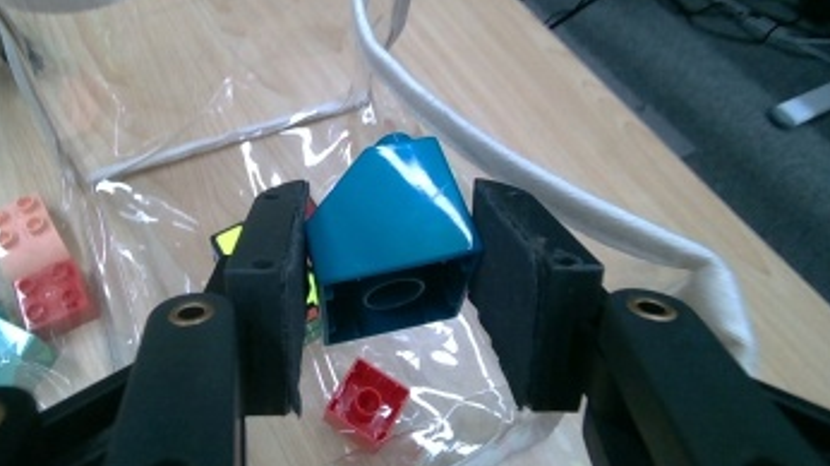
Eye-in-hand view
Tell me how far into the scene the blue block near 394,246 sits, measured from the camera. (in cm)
8.5 cm.
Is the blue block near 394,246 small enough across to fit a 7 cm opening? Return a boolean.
true
